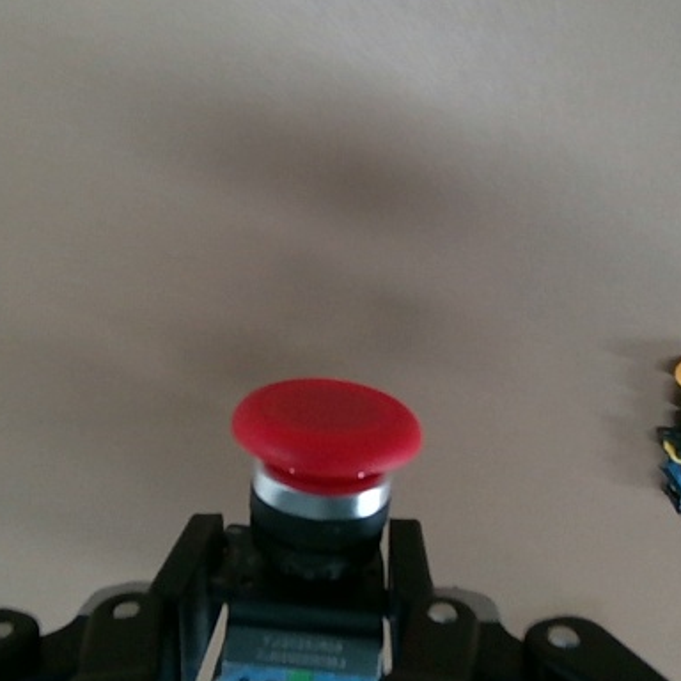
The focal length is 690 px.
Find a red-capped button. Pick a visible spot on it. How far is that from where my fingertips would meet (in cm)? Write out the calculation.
Where the fingertips would meet: at (308, 559), depth ~ 16.4 cm
Red-capped button: at (327, 435), depth ~ 13.4 cm
Forward = object depth - fingertip depth = 13.4 - 16.4 = -3.0 cm
Right of the fingertips ~ 0.6 cm
Down from the fingertips ~ -3.5 cm
Total distance = sqrt(forward**2 + right**2 + down**2) = sqrt((-3.0)**2 + 0.6**2 + (-3.5)**2) = 4.6 cm
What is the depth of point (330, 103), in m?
0.299
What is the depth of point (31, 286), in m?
0.329
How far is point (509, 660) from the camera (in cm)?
11.1
